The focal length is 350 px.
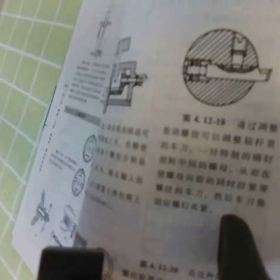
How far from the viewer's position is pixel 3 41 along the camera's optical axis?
453mm

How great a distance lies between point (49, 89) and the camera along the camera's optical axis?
34.3 centimetres

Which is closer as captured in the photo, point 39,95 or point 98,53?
point 98,53

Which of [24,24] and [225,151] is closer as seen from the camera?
[225,151]

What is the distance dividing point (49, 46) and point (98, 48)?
0.11 m

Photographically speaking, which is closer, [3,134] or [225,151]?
[225,151]

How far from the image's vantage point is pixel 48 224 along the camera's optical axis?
0.899ft

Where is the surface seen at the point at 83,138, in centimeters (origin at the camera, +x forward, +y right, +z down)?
(26.0, -4.1, -0.1)

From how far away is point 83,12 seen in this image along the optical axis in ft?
1.04

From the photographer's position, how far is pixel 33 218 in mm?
296

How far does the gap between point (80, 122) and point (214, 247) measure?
0.552 feet

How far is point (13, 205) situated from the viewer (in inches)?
13.79

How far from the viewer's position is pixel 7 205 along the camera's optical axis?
14.20 inches

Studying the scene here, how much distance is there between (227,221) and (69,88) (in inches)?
8.62

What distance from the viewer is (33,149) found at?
344 mm

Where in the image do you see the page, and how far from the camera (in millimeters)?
(208, 145), 135 millimeters

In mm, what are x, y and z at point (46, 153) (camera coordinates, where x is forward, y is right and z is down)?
(306, -80, 12)

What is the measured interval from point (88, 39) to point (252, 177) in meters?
0.21
